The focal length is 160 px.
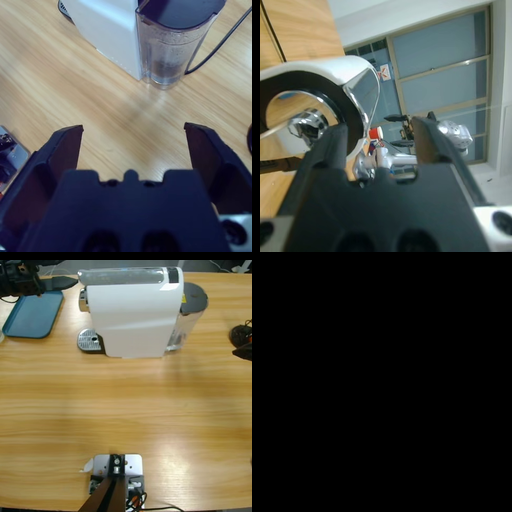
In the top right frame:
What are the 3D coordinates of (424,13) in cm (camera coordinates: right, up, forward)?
(43.0, 124.0, 183.2)

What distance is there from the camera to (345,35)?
1.93 m

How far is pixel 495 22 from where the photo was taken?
1902mm

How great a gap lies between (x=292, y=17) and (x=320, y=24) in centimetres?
22.6

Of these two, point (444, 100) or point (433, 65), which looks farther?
point (444, 100)

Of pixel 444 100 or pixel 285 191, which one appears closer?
pixel 285 191

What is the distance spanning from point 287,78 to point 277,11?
0.40 metres

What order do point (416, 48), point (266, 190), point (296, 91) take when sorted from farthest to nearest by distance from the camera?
point (416, 48) > point (266, 190) > point (296, 91)

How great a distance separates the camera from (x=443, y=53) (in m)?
2.15

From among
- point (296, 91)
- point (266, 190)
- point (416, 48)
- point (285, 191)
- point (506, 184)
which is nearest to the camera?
point (296, 91)

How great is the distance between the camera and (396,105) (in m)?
2.44

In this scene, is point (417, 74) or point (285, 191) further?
point (417, 74)

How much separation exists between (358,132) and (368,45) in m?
2.29

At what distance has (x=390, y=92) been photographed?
2361 mm

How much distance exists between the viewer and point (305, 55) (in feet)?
1.54

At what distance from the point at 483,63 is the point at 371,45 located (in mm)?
1498

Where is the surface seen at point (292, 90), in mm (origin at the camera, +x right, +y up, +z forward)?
(-72, 27, 117)

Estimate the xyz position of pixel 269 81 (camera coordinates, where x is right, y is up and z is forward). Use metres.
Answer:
(-0.094, 0.036, 0.121)

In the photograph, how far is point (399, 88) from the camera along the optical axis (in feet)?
7.68

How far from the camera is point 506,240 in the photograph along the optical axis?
0.136 feet

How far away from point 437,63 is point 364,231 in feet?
7.93

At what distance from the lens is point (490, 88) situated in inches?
90.04

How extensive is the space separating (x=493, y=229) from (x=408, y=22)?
7.215 feet
